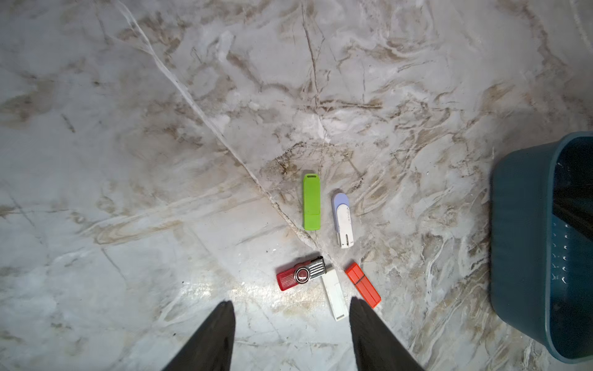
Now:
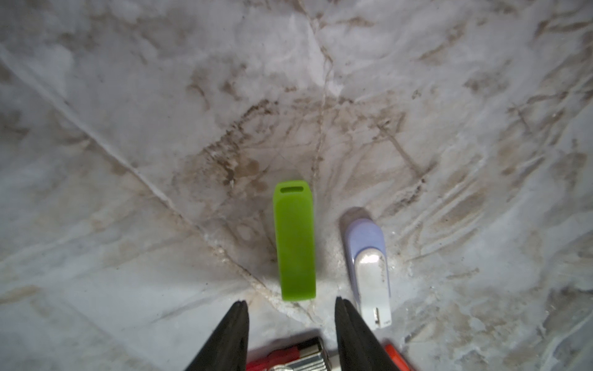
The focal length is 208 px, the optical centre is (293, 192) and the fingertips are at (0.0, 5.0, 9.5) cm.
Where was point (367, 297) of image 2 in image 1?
[342, 228]
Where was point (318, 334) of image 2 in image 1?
[319, 255]
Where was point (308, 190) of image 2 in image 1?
[317, 177]
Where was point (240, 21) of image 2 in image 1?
[294, 114]
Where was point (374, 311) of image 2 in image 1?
[345, 236]
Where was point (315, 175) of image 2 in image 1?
[319, 173]
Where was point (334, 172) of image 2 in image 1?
[327, 172]
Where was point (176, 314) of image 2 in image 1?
[249, 240]
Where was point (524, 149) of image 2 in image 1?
[398, 168]
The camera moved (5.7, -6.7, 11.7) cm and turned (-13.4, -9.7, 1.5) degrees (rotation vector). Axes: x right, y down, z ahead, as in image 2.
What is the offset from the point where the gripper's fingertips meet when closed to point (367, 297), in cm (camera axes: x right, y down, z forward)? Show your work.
Same point in image 1: (342, 228)
Lens distortion: small
With the camera's turn undone = (342, 228) rotated by (13.4, 9.7, -1.5) degrees = (381, 178)
Disparity in y = 178 - 297 = -119 px
Pixels from centre = 178 - 192 = -14 px
Depth = (focal length × move down - pixels from centre × move ahead) / disparity = (208 × (-6.7) - (-14) × 11.7) / (-119) = (-1393.6 - (-163.8)) / (-119) = -1229.8 / (-119) = 10.3 cm
Right of the camera ≈ 3.7 cm
Down from the camera ≈ 4.9 cm
Offset = (right, down, depth) - fingertips = (3.7, 4.9, 10.3) - (0.0, 5.0, 9.5) = (3.7, -0.1, 0.8) cm
If I closed now, would that point be between the fingertips? maybe
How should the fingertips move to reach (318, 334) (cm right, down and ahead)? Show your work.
Same point in image 1: (319, 255)
Lens distortion: small
With the camera's turn undone = (319, 255) rotated by (13.4, 9.7, -1.5) degrees = (355, 205)
Disparity in y = 205 - 334 = -129 px
Pixels from centre = 205 - 192 = 13 px
Depth = (focal length × move down - pixels from centre × move ahead) / disparity = (208 × (-6.7) - 13 × 11.7) / (-129) = (-1393.6 - 152.1) / (-129) = -1545.7 / (-129) = 12.0 cm
Right of the camera ≈ 1.5 cm
Down from the camera ≈ 7.7 cm
Offset = (right, down, depth) - fingertips = (1.5, 7.7, 12.0) - (0.0, 5.0, 9.5) = (1.5, 2.7, 2.5) cm
If I closed now, would that point be between the fingertips? no
